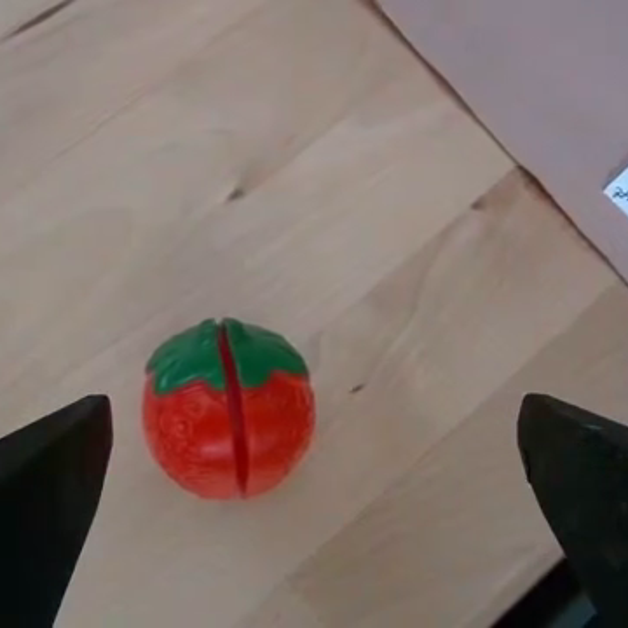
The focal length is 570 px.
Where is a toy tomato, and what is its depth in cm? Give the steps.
Location: (229, 412)
Edge pixels: (228, 320), (228, 496)
Apparent size = 496 - 320 = 176 px
Actual size ≈ 4.2 cm
Depth = focal length × actual size / apparent size = 570 × 4.2 / 176 = 13.6 cm
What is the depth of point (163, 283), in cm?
15.4
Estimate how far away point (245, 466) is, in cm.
12.9
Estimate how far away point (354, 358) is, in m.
0.156
